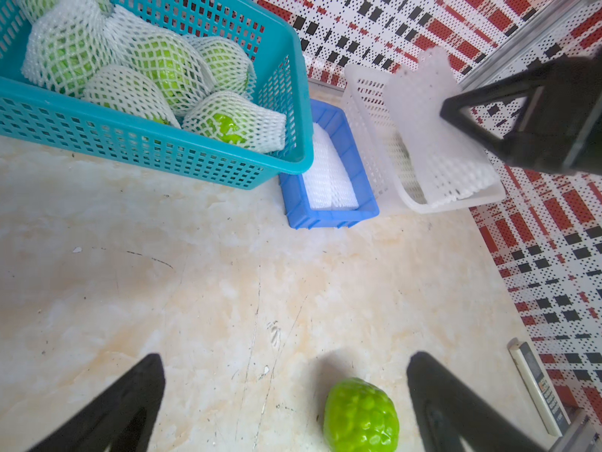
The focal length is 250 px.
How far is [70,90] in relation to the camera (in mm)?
237

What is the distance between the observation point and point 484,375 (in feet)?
1.497

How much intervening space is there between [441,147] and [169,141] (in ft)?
0.838

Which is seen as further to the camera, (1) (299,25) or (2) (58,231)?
(1) (299,25)

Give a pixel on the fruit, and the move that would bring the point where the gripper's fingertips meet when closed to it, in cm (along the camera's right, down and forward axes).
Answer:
[361,417], offset (6.2, 12.2, 15.3)

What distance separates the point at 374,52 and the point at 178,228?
0.568 meters

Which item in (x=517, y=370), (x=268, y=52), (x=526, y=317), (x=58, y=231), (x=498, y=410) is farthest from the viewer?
(x=526, y=317)

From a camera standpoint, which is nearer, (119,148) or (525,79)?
(525,79)

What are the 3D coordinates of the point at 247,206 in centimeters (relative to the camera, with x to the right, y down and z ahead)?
(-7.4, -2.4, 34.4)

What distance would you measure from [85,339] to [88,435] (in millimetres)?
210

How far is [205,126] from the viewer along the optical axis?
0.954 ft

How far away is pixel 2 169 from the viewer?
22.3 centimetres

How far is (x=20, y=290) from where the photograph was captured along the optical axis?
0.657ft

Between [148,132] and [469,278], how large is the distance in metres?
0.614

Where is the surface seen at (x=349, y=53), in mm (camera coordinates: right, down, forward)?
(106, -363, 574)

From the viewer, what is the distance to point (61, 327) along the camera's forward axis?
0.673 ft

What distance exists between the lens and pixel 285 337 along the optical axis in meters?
0.303

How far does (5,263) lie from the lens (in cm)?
20.1
